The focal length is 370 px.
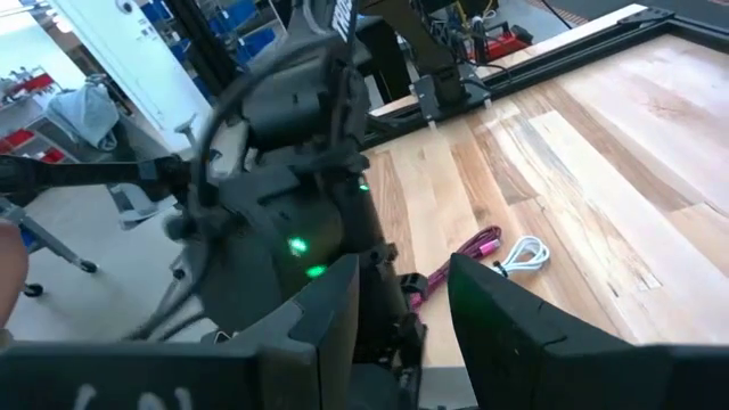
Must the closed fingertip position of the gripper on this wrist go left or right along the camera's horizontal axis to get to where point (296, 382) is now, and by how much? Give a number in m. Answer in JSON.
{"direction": "left", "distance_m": 0.020}

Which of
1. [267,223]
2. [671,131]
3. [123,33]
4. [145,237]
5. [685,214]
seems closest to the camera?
[267,223]

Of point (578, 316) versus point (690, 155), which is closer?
point (578, 316)

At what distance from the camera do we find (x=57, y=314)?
274.5 cm

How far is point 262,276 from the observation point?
17.2 cm

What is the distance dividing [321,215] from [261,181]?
0.121ft

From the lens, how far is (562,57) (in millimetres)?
703

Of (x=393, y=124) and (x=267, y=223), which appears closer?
(x=267, y=223)

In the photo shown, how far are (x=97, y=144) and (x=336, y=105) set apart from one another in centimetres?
190.1

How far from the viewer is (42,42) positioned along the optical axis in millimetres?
4074

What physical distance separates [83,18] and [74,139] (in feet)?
8.04

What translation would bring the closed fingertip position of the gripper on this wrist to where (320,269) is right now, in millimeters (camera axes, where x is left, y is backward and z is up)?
(37, -87, -15)

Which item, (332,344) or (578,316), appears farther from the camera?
(578,316)

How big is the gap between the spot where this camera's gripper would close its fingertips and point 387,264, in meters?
0.14

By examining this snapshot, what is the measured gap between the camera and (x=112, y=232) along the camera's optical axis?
3.62 meters

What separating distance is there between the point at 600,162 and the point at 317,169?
16.51 inches

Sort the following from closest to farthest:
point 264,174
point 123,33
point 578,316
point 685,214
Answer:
point 264,174 < point 578,316 < point 685,214 < point 123,33

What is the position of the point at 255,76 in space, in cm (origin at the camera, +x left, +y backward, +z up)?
(7.1, -22.8, 8.1)

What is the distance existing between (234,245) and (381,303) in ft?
0.35

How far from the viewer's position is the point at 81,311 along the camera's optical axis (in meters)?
2.64

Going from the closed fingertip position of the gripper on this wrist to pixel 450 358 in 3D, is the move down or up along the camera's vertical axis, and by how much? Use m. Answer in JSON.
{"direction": "down", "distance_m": 0.127}

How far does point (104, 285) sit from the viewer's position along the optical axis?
279.8cm

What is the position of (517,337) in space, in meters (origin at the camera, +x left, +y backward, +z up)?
(-0.026, -0.065, -0.023)

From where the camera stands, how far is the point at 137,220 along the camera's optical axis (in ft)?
6.98

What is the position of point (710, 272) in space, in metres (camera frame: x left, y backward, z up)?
(-0.294, -0.316, -0.057)

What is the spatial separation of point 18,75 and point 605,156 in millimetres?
5755

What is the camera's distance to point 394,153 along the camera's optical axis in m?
0.71
